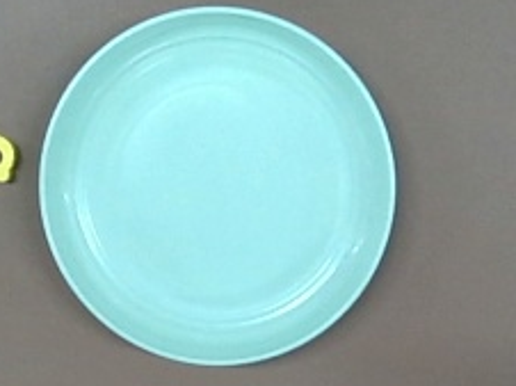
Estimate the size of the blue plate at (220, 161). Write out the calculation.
True size: about 19.9 cm
Edge pixels: (216, 7), (216, 364)
Size in pixels = 364 - 7 = 357 px
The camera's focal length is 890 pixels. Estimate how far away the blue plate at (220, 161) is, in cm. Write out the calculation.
Distance from the camera = focal length * true size / size in pixels = 890 * 19.9 / 357 = 49.6 cm
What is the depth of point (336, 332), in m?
0.54
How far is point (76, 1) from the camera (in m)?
0.49
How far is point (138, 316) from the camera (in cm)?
52.1
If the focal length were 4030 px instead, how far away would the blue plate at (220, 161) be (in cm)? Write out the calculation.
Distance from the camera = focal length * true size / size in pixels = 4030 * 19.9 / 357 = 224.6 cm
